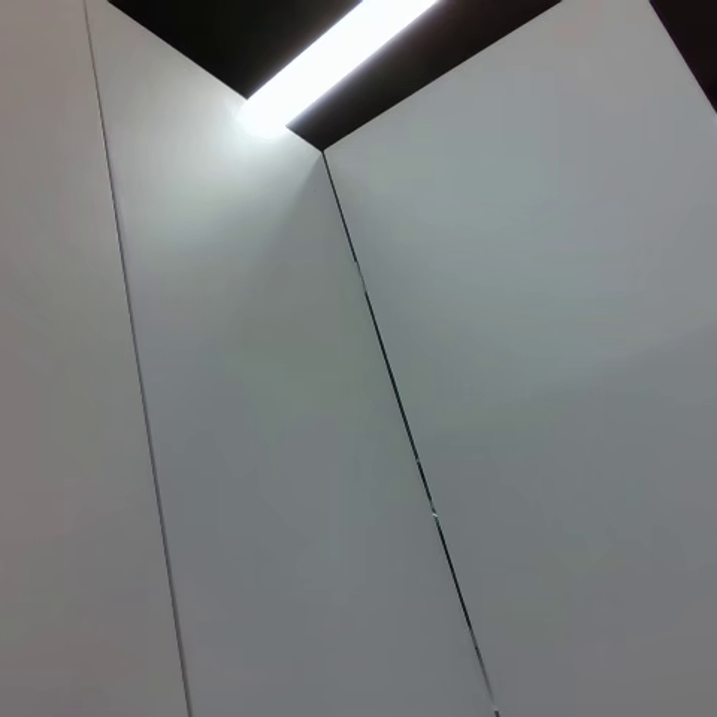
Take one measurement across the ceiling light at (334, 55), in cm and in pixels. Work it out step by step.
True size: about 14.8 cm
Opposite edges: (320, 38), (349, 72)
Size in the image = sqrt((349 - 320)^2 + (72 - 38)^2) = 45 px
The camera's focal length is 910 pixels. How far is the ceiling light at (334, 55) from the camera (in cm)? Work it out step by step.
Depth = focal length * true size / size in the image = 910 * 14.8 / 45 = 299.3 cm
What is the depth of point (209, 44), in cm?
318.7
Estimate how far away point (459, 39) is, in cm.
319.8
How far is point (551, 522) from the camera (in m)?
0.863
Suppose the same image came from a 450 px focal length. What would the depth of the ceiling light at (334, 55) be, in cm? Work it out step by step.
Depth = focal length * true size / size in the image = 450 * 14.8 / 45 = 148.0 cm
